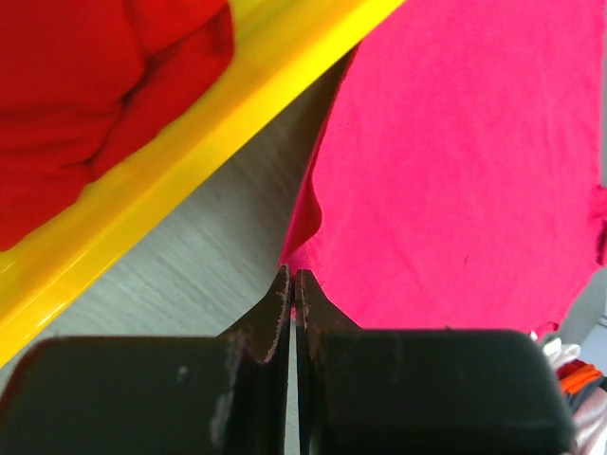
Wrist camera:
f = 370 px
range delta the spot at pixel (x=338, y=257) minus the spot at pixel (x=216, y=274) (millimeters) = 51
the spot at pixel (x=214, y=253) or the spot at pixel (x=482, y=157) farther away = spot at pixel (x=482, y=157)
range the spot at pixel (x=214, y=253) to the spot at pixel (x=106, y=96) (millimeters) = 106
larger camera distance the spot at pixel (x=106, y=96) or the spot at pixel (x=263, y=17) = spot at pixel (x=263, y=17)
